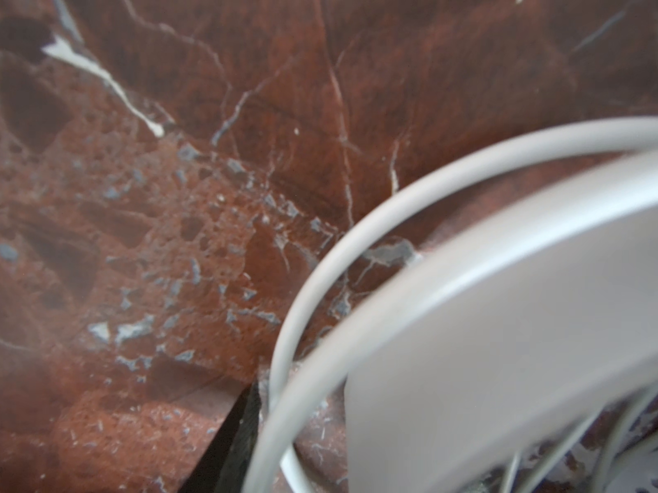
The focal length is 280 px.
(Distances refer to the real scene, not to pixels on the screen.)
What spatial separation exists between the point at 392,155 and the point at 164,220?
62 mm

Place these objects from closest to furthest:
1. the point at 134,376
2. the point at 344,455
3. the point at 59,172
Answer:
the point at 59,172, the point at 134,376, the point at 344,455

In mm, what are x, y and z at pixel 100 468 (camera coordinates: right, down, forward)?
(-86, 78, 96)

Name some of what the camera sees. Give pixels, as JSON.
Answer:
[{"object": "headband", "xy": [509, 319]}]

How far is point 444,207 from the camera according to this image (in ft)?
0.267

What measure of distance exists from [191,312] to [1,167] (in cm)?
5.6

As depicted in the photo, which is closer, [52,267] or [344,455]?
[52,267]

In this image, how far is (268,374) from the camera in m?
0.093

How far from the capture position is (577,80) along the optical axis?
0.247 feet

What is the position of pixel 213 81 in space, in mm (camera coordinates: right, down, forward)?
(-27, -35, 61)

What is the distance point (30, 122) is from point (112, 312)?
49 millimetres

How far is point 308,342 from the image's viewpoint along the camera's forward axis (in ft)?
0.295

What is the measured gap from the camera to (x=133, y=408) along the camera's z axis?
8.9 centimetres

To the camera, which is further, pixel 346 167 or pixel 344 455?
pixel 344 455

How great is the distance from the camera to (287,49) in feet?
0.203

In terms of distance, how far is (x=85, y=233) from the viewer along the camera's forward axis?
68 millimetres

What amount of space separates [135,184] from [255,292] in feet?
0.136

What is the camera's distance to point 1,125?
57mm
